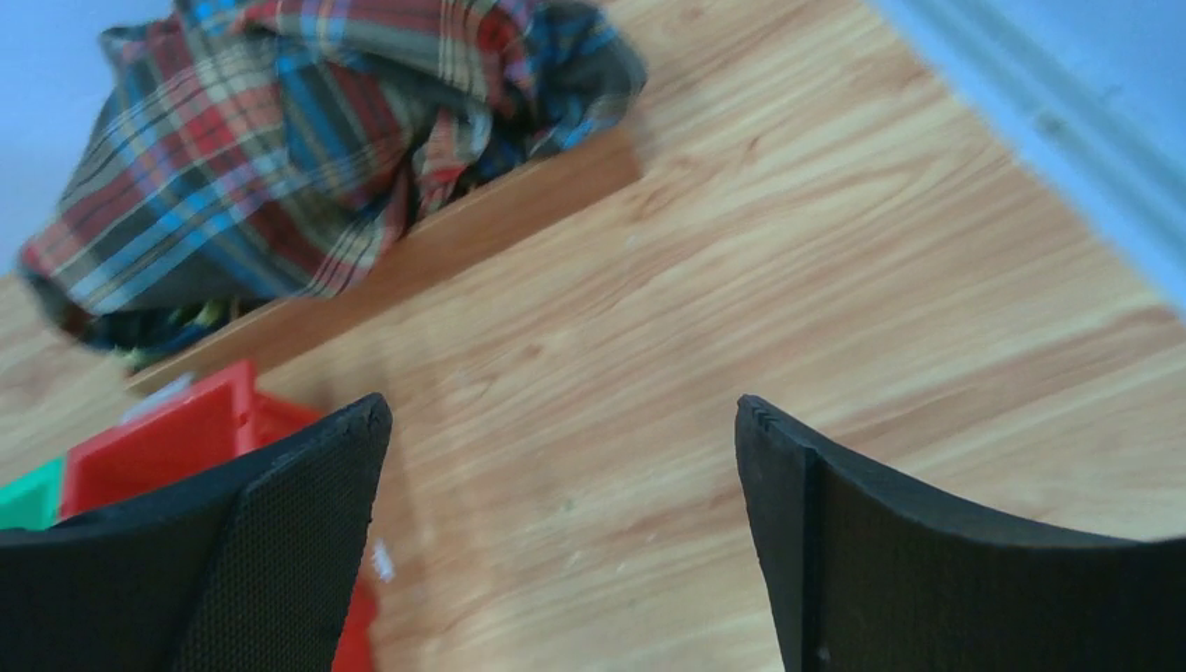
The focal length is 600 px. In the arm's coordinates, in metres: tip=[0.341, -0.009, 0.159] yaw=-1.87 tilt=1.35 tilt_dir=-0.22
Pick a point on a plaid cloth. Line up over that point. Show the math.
Plaid cloth: at (306, 115)
Going straight down, the gripper lands at: (686, 513)
Error right in the picture: about -0.136 m
Error up in the picture: about 0.161 m
Picture right, in the arm's axes = (cos(yaw), sin(yaw)) = (cos(-1.87), sin(-1.87)) = (-0.295, -0.956)
Picture up, in the arm's axes = (-sin(yaw), cos(yaw)) = (0.956, -0.295)
Move = error right * picture right + error up * picture up = -0.136 * (-0.295, -0.956) + 0.161 * (0.956, -0.295) = (0.194, 0.083) m
New position = tip + move = (0.341, -0.009) + (0.194, 0.083) = (0.535, 0.074) m
Distance to move = sqrt(0.194^2 + 0.083^2) = 0.211 m
Lined up to begin with (within 0.02 m)? 0.211 >= 0.02, so no
